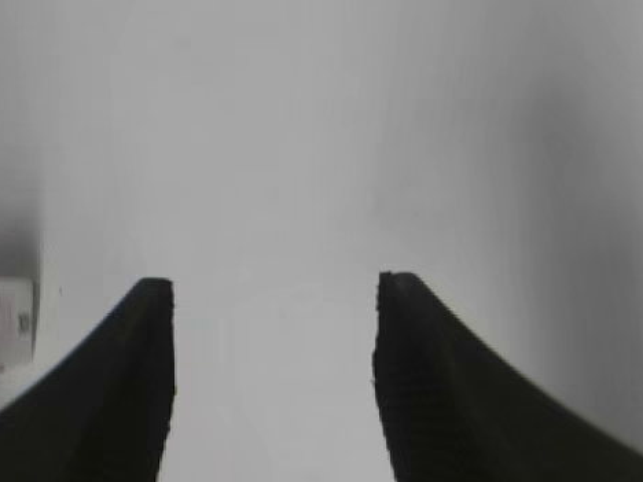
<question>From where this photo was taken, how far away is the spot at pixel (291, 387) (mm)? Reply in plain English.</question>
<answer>The camera is separated from the spot at pixel (291, 387) by 362 millimeters.</answer>
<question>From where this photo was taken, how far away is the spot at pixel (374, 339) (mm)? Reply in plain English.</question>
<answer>The camera is separated from the spot at pixel (374, 339) by 354 millimeters.</answer>
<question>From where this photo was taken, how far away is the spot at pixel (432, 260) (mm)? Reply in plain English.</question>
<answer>The camera is separated from the spot at pixel (432, 260) by 348 millimeters.</answer>
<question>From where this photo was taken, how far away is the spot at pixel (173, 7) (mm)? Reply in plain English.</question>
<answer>The camera is separated from the spot at pixel (173, 7) by 380 millimeters.</answer>
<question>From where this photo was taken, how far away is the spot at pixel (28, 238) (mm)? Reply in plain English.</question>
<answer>The camera is separated from the spot at pixel (28, 238) by 396 millimeters.</answer>
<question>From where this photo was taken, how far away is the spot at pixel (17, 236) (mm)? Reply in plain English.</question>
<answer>The camera is separated from the spot at pixel (17, 236) by 397 millimeters.</answer>
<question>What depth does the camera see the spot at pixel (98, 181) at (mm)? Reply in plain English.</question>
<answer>The distance between the lens and the spot at pixel (98, 181) is 387 millimeters.</answer>
